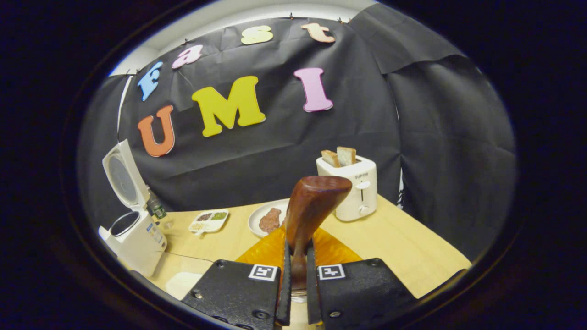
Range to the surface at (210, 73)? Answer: It's 55.5 cm away.
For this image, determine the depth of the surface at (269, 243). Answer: It's roughly 10.4 cm from the lens.
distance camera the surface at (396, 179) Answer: About 76.7 cm from the camera.
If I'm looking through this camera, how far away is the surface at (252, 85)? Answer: It's about 64.4 cm away.
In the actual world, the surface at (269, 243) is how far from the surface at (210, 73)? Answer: It's about 93.2 cm.
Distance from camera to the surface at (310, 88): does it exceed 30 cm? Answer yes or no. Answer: Yes.
